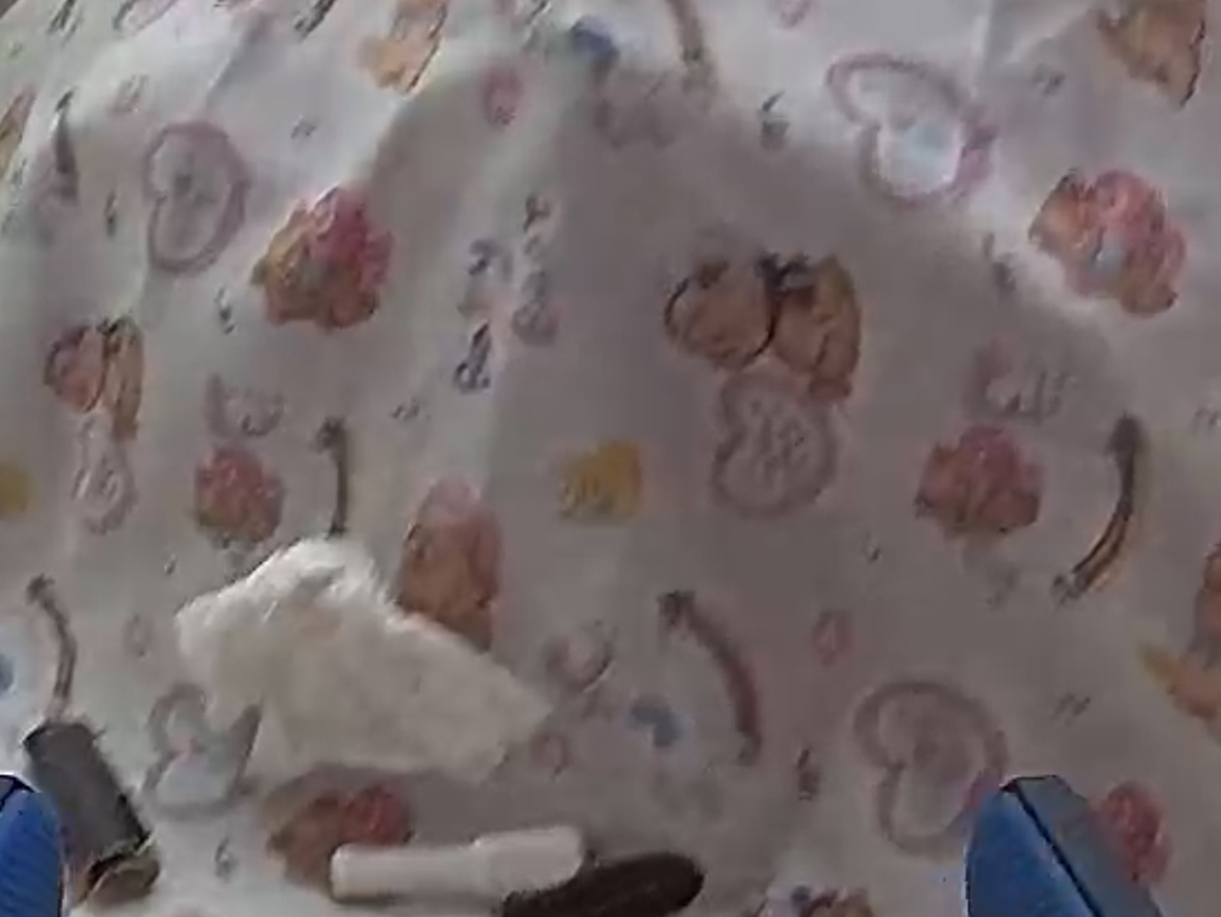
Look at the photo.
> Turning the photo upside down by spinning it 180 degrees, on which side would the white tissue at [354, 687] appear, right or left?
Right
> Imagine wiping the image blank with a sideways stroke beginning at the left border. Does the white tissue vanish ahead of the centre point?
Yes
